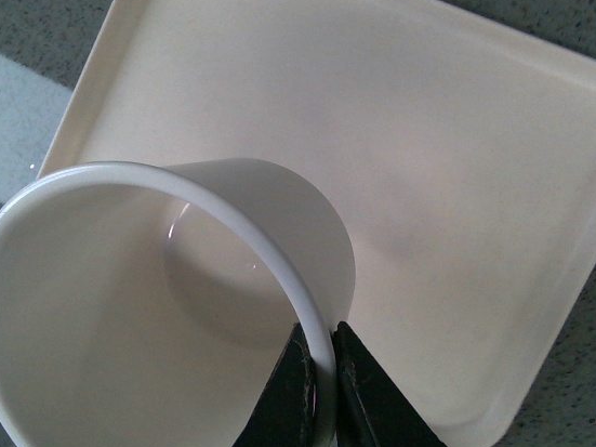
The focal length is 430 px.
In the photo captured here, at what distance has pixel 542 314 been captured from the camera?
0.735 ft

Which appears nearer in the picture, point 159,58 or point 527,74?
point 527,74

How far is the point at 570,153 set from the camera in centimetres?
23.0

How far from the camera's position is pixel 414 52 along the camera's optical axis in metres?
0.244

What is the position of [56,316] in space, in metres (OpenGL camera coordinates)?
(-0.069, -0.026, -0.119)

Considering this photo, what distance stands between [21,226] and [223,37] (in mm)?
202

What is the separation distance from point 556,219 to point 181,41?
237 mm

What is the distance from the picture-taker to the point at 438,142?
0.240m

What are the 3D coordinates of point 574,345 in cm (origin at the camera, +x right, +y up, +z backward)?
(14.6, -6.4, -22.5)

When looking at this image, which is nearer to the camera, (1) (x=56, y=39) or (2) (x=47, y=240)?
(2) (x=47, y=240)

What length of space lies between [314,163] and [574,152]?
0.453 ft

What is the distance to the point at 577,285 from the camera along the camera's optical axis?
21.6cm

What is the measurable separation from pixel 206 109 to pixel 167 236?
0.110m

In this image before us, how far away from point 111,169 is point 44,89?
0.246 m

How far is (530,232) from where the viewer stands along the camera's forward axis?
0.231 meters

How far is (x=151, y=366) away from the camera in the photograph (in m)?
0.144

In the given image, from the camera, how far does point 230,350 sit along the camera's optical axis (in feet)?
0.555

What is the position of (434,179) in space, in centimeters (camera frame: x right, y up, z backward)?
(7.5, 2.4, -23.9)

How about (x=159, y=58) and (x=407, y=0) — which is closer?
(x=407, y=0)

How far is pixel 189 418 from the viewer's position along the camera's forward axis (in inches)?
5.28

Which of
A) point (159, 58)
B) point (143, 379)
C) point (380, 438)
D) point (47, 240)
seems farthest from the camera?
point (159, 58)

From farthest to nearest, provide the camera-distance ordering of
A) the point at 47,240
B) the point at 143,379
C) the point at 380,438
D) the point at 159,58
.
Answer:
the point at 159,58
the point at 143,379
the point at 47,240
the point at 380,438

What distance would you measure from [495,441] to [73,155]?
29.3cm
